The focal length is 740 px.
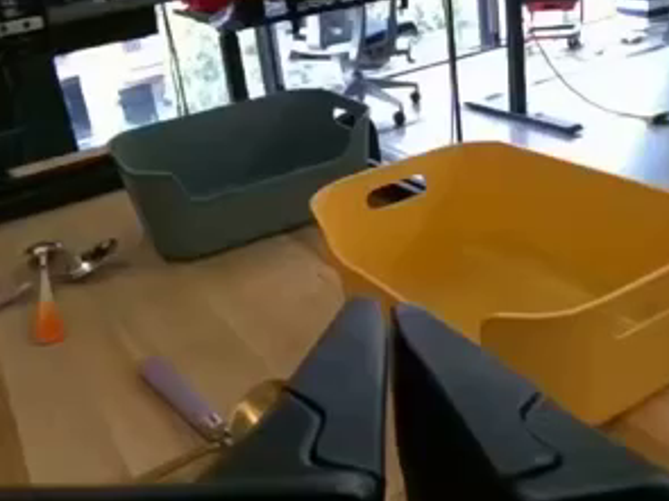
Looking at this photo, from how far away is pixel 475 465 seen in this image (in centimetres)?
6.6

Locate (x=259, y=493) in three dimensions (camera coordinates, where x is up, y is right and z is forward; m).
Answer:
(-0.012, -0.004, 0.037)

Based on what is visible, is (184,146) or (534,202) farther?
(184,146)

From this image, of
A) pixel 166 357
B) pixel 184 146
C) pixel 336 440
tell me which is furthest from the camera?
pixel 184 146

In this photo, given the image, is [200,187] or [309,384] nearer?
[309,384]

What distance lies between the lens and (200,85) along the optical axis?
10.862 ft

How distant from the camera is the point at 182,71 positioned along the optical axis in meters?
3.32

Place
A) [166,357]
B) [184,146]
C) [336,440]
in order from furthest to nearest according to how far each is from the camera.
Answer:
1. [184,146]
2. [166,357]
3. [336,440]

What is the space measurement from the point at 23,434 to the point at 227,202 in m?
0.22

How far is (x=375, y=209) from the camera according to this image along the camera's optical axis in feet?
1.48

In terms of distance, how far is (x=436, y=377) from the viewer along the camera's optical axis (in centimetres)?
7.8

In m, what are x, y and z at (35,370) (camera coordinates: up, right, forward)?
(-0.074, -0.185, 0.459)

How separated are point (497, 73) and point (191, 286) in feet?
11.78

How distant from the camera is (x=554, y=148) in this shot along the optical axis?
9.995ft

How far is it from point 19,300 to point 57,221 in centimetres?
15.3

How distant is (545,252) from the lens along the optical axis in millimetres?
466

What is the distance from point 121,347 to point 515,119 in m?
3.20

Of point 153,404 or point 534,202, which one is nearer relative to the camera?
point 153,404

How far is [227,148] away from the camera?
2.223ft

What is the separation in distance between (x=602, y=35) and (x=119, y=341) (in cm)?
438.5

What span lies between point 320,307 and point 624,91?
350.8 centimetres

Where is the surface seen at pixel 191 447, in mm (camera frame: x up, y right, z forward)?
(-98, -71, 374)

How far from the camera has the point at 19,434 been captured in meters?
0.40
